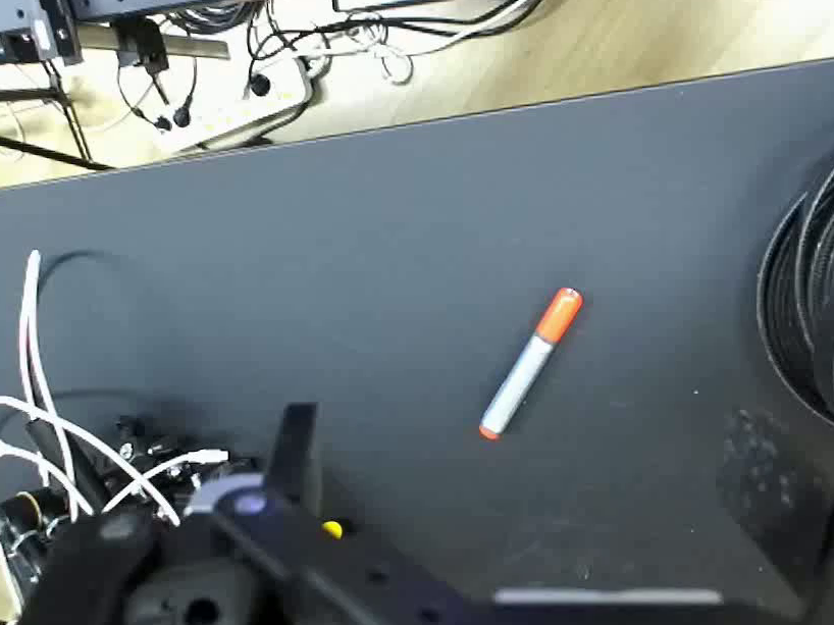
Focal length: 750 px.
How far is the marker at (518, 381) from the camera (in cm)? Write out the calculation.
Real span: about 13.1 cm
Edge pixels: (485, 436), (575, 290)
Apparent span = sqrt((575 - 485)^2 + (436 - 290)^2) = 172 px
Distance from the camera = focal length * real span / apparent span = 750 * 13.1 / 172 = 57.1 cm
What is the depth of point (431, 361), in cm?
58.1
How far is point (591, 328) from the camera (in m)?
0.536
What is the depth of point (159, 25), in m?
0.653
